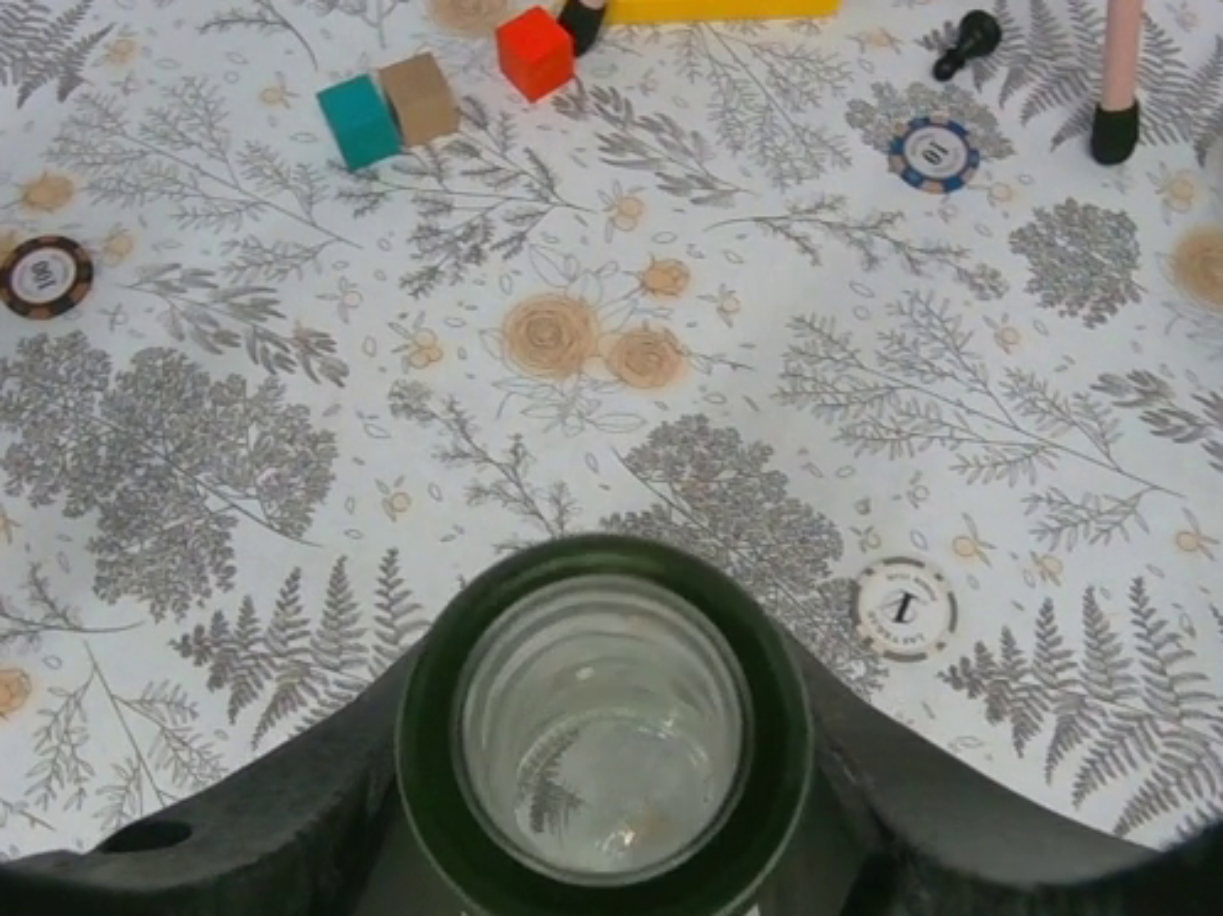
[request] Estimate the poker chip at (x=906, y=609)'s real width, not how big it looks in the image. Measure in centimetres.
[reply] Roughly 3.8 cm.
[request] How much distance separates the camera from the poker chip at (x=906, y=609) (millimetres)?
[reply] Roughly 402 mm.
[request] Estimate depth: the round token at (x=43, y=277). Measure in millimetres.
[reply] Roughly 447 mm.
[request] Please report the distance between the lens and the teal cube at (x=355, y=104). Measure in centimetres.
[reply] Roughly 44.9 cm.
